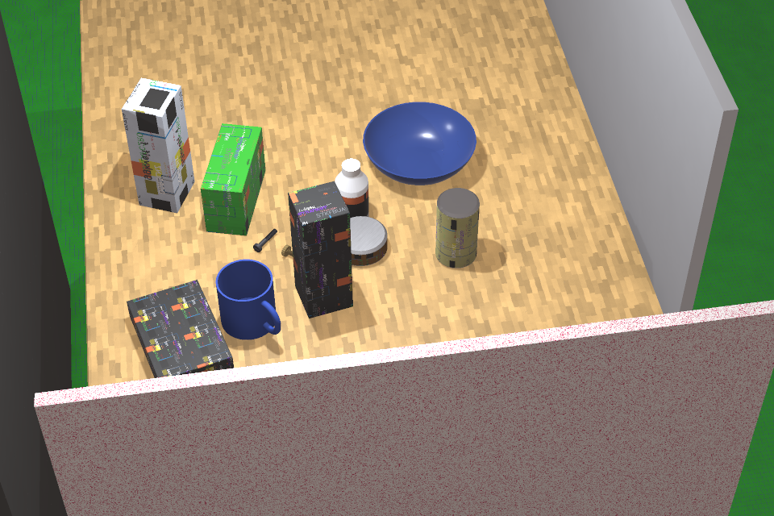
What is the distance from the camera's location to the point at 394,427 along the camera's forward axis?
1.80 metres

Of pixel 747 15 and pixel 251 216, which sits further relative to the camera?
pixel 747 15

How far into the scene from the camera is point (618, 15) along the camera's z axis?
2.27 m

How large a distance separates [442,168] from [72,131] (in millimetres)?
1604

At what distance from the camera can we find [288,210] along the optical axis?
2378 millimetres

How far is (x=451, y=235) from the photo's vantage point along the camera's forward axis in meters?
2.23

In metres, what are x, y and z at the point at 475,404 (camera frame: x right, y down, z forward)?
(0.110, 0.183, 1.792)

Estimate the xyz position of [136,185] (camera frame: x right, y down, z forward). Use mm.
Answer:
(-410, -118, 2354)

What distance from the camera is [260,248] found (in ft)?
7.56

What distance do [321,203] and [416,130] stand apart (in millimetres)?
442

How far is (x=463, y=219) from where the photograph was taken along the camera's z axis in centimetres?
220.3

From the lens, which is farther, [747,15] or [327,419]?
[747,15]

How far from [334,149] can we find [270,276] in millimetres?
391

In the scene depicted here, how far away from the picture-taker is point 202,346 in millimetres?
2135

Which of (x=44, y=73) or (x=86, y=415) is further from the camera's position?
(x=44, y=73)

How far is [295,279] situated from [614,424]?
0.60m

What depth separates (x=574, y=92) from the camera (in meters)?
2.58
